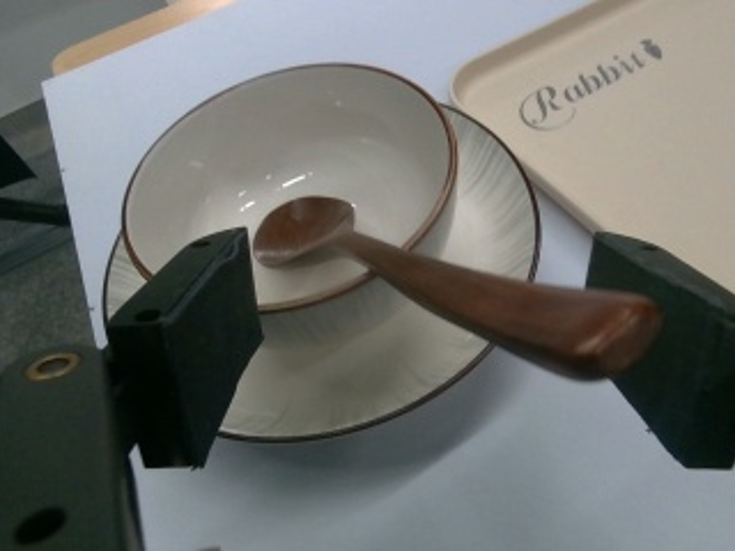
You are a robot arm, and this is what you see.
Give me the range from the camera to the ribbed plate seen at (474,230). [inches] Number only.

8.6

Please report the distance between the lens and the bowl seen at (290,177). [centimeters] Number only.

22.4

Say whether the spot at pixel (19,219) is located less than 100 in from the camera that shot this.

Yes.

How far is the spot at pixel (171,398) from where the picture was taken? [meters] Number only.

0.078

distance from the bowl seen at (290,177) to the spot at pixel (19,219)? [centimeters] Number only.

127.6

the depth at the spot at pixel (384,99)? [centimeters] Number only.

19.3

